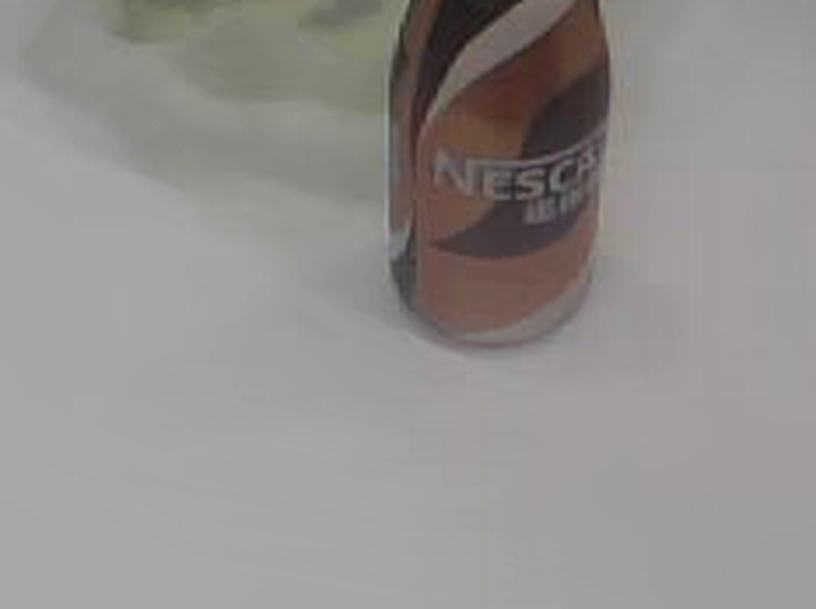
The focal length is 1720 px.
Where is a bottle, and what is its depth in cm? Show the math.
Location: (502, 96)
Edge pixels: (400, 36), (604, 36)
Size in the image = 604 - 400 = 204 px
Actual size ≈ 5.0 cm
Distance = focal length · actual size / size in the image = 1720 · 5.0 / 204 = 42.2 cm
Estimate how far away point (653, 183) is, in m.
0.529
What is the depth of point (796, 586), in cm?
43.2
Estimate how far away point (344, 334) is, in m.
0.488
